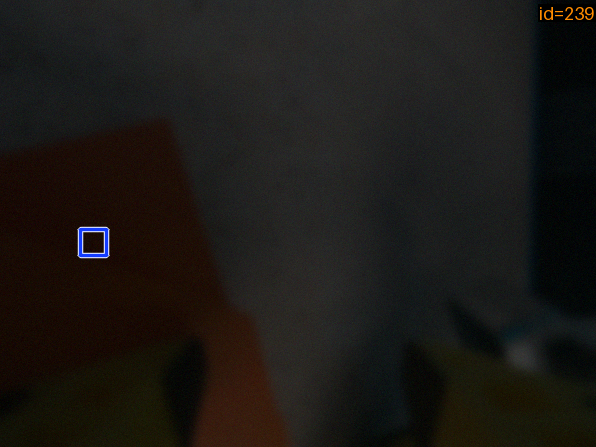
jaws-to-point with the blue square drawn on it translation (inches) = left: 1.8 / up: 1.3 / back: 0.1
